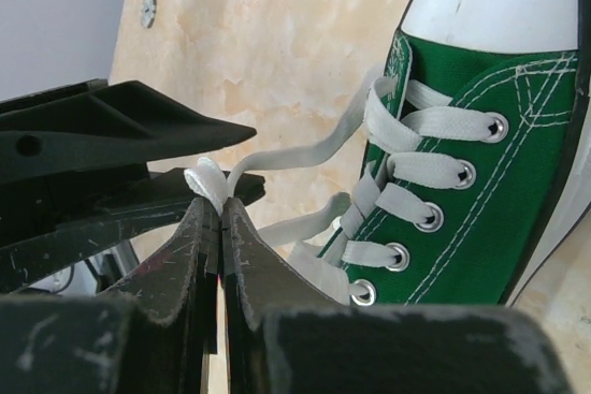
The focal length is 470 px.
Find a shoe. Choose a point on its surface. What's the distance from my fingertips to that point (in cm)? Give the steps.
Where the fingertips would meet: at (219, 205), depth: about 14.9 cm
Shoe: at (502, 111), depth: about 14.1 cm
Ahead = object depth - fingertip depth = 14.1 - 14.9 = -0.8 cm
Right of the fingertips: about 8.7 cm
Down from the fingertips: about -3.0 cm
Distance = sqrt(ahead^2 + right^2 + down^2) = sqrt((-0.8)^2 + 8.7^2 + (-3.0)^2) = 9.2 cm
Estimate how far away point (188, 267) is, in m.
0.088
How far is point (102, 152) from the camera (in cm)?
16.5
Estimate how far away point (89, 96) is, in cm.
18.6
